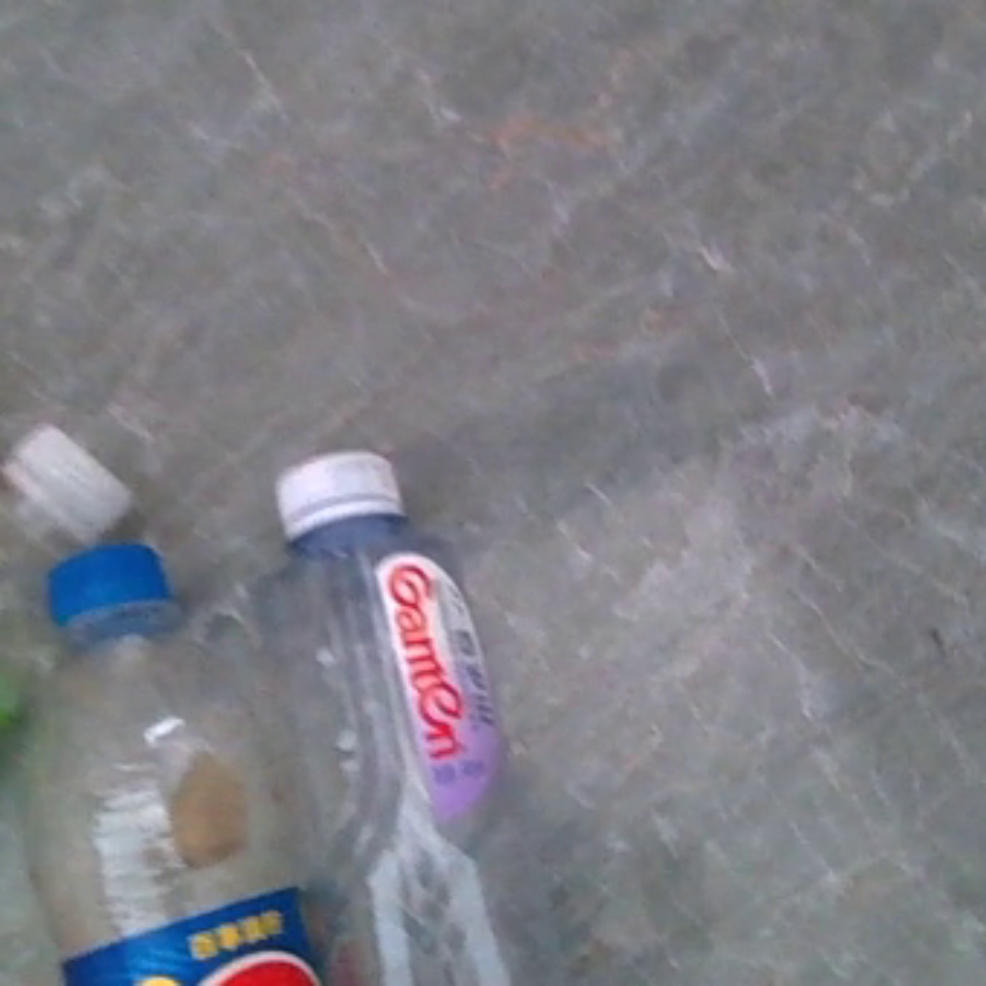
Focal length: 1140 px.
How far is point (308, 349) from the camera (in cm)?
35.5
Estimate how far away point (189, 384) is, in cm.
35.3
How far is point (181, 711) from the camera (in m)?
0.293
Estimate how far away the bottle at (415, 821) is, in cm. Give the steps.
True size ≈ 4.8 cm
Endpoints: (310, 845), (508, 801)
Size in the image = √((508 - 310)² + (845 - 801)²) = 203 px
Distance from the camera = focal length × true size / size in the image = 1140 × 4.8 / 203 = 27.0 cm
